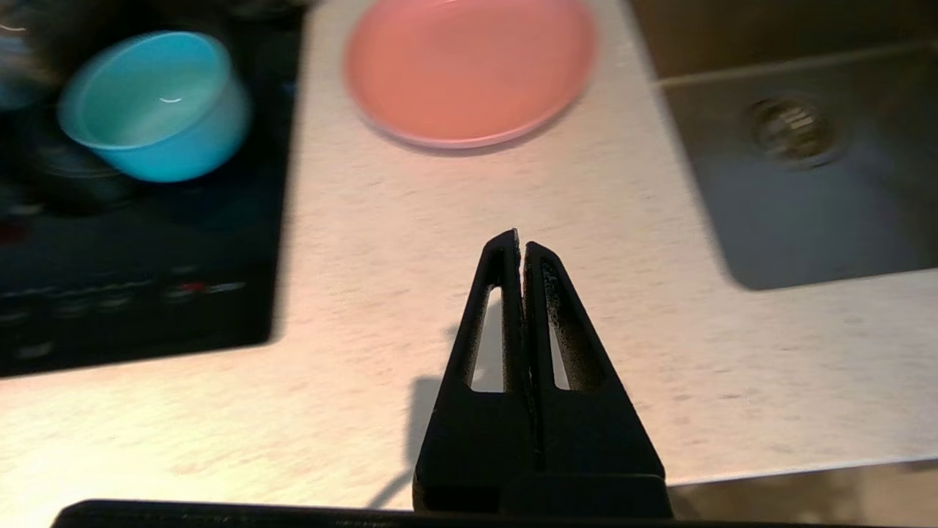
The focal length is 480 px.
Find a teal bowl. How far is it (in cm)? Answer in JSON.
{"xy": [149, 106], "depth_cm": 38.4}
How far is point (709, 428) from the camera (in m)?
0.260
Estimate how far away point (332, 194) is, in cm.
35.5
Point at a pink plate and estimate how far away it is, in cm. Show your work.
Position in the image: (469, 69)
Opposite edges: (344, 75), (589, 75)
Span in the image = 589 − 344 = 245 px
True span ≈ 19.2 cm
Distance from the camera = focal length × true span ÷ span in the image = 480 × 19.2 ÷ 245 = 37.6 cm
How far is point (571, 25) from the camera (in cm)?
39.6
